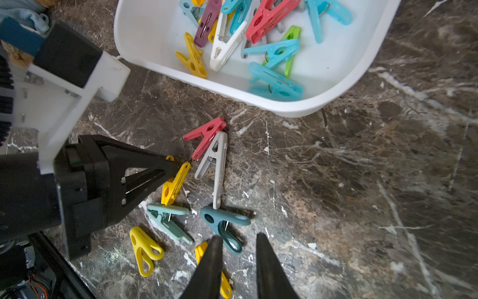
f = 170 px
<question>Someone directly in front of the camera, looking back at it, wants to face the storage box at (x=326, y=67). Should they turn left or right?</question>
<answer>Left</answer>
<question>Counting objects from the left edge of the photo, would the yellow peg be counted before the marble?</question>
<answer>Yes</answer>
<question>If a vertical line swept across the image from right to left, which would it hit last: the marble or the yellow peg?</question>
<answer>The yellow peg</answer>
